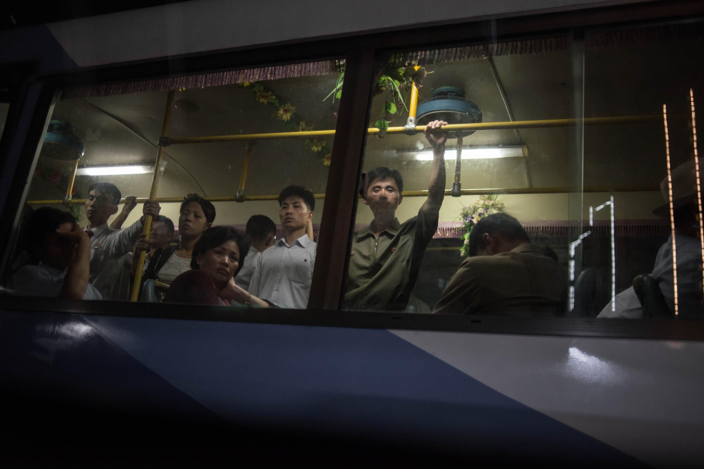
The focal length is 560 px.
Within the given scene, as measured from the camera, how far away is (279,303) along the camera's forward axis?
81.4 inches

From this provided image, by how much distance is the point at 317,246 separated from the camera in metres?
2.07

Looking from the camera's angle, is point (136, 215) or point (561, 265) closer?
point (561, 265)

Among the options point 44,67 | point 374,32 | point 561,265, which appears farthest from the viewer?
point 44,67

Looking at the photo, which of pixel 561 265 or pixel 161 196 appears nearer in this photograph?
pixel 561 265

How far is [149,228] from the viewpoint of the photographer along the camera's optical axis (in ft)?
7.93

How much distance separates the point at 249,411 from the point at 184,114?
1.37 m

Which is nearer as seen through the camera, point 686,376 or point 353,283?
point 686,376

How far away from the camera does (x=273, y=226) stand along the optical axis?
222 centimetres

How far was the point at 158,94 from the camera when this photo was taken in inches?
102

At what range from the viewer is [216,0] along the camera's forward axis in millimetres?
2537

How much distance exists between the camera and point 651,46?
6.40ft

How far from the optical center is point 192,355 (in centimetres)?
201

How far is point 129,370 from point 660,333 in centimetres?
178

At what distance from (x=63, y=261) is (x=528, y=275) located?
1949 millimetres

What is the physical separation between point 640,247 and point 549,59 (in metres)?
0.76

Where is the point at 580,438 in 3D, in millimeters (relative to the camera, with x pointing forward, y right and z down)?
(1592, 647, 579)

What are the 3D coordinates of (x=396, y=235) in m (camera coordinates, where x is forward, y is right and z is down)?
(2.04, 0.16, 0.00)

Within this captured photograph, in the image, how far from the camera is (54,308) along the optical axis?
230 cm

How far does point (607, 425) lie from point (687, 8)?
4.56 feet

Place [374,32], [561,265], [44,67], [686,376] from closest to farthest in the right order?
[686,376] → [561,265] → [374,32] → [44,67]

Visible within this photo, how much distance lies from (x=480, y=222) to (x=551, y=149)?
0.36 m

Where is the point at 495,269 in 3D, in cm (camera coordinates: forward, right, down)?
(191, 49, 12)
